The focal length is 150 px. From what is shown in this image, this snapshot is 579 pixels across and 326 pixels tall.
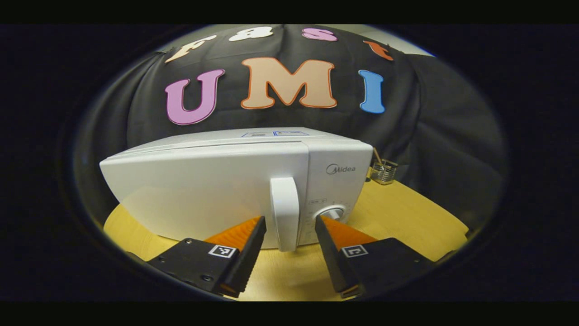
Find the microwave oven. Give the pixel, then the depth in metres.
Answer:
(212, 185), 0.127 metres

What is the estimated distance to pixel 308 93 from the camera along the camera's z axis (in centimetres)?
48.5

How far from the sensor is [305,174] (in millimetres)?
138

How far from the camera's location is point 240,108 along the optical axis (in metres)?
0.468

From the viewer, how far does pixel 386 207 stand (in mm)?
337

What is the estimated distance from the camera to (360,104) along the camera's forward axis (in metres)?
0.525

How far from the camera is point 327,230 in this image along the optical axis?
4.23 inches

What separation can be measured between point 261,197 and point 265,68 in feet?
1.727

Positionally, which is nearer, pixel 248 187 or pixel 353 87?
pixel 248 187

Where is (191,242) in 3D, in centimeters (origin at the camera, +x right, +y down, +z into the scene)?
(-6.6, 5.9, 6.5)

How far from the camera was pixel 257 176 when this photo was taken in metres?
0.130

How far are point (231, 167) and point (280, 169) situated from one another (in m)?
0.044

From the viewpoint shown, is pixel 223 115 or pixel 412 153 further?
pixel 412 153

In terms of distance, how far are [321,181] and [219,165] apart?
102 millimetres

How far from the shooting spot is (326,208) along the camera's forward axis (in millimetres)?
167

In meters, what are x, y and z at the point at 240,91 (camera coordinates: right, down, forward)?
(-0.181, -0.306, 0.440)

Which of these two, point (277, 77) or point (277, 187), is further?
point (277, 77)

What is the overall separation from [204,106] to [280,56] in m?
0.365
